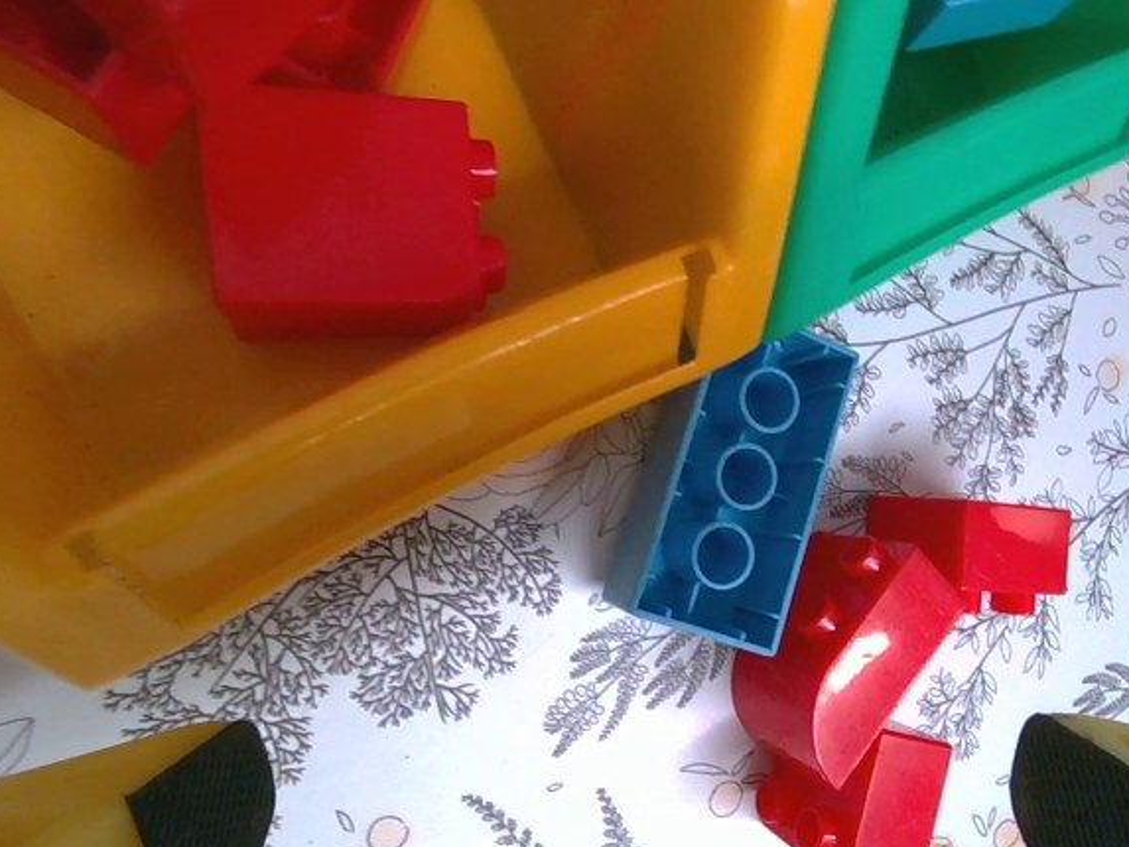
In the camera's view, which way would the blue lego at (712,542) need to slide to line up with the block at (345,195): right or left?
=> Left.
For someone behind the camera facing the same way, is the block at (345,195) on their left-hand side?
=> Yes.
